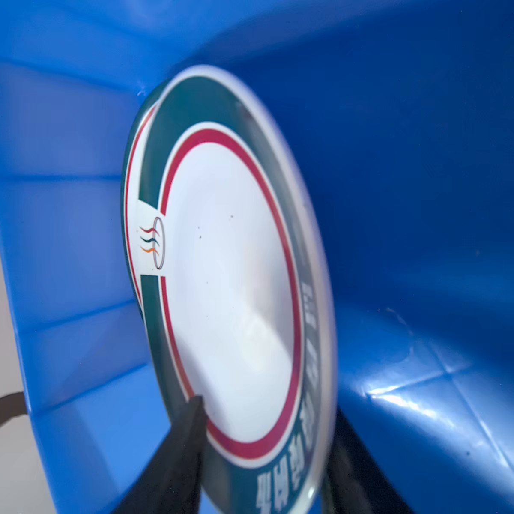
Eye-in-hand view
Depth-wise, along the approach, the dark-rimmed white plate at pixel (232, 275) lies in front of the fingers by 5.4 cm.
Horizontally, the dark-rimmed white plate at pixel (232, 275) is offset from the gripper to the left.
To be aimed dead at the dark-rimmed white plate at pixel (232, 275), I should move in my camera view up.
